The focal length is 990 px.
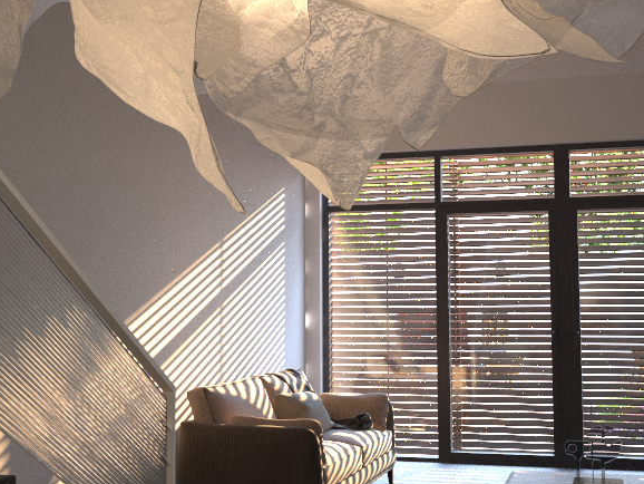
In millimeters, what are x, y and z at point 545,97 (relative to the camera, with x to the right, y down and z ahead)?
(2038, -1317, 9007)

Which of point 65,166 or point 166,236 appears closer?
point 65,166

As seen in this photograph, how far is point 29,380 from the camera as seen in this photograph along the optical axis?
3226 mm

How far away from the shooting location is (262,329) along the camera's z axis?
326 inches

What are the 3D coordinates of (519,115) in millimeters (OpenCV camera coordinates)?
(1815, -1161, 9059)

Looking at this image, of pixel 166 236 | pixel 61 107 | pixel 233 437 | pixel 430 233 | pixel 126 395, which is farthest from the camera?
pixel 430 233

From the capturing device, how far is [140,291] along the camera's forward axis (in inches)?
241

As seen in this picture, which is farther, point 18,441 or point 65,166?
point 65,166

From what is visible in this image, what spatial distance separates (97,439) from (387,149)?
20.1 feet

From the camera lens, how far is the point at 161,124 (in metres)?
6.46

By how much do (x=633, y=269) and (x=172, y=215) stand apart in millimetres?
4441

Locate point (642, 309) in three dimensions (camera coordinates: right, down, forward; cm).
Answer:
(285, 60, 882)

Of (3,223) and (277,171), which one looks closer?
(3,223)

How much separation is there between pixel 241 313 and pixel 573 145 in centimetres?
349

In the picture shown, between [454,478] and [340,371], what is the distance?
1.75 m

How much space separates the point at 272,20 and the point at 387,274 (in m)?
8.57

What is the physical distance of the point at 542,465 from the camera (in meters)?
8.89

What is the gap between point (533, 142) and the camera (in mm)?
9010

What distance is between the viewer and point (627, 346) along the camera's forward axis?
29.0ft

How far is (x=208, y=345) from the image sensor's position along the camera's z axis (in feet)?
23.5

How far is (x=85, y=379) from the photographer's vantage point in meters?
3.57

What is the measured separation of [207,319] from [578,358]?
11.8 feet

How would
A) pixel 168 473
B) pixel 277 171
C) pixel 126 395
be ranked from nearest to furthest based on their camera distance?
pixel 126 395 → pixel 168 473 → pixel 277 171
